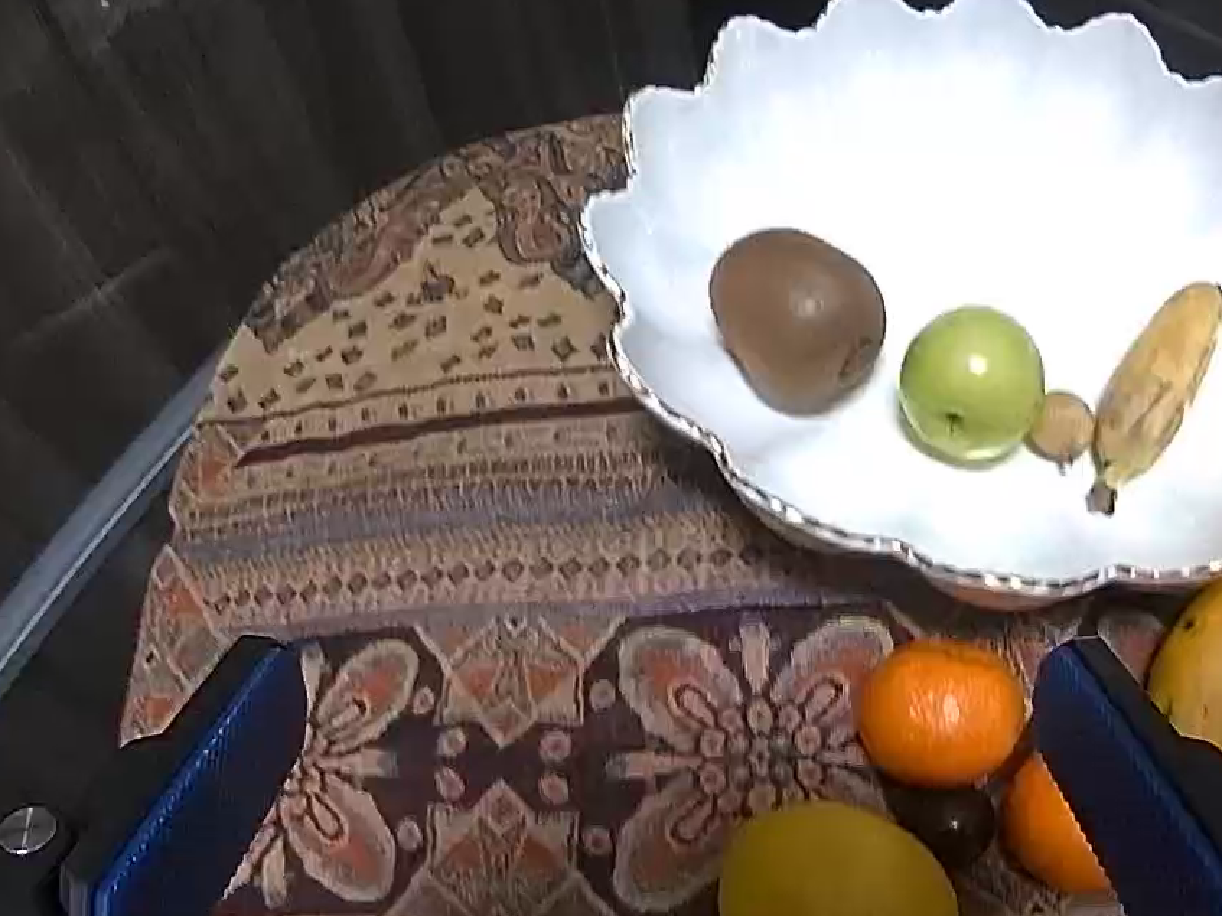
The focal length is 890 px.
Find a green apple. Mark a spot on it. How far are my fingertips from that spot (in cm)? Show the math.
Where the fingertips would meet: pixel (667, 624), depth ≈ 13.1 cm
Green apple: pixel (971, 384), depth ≈ 26.2 cm
Ahead = object depth - fingertip depth = 26.2 - 13.1 = 13.1 cm
Right of the fingertips ≈ 9.3 cm
Down from the fingertips ≈ -3.7 cm
Straight-line distance = sqrt(ahead^2 + right^2 + down^2) = sqrt(13.1^2 + 9.3^2 + (-3.7)^2) = 16.5 cm
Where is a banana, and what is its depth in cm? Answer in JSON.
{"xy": [1140, 410], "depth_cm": 26.5}
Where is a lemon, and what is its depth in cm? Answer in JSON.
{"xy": [836, 905], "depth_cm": 17.6}
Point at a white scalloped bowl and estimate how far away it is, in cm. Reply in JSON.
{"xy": [980, 150], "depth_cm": 36.2}
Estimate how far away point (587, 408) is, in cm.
33.1
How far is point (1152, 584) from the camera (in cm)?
20.3
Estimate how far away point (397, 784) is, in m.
0.249
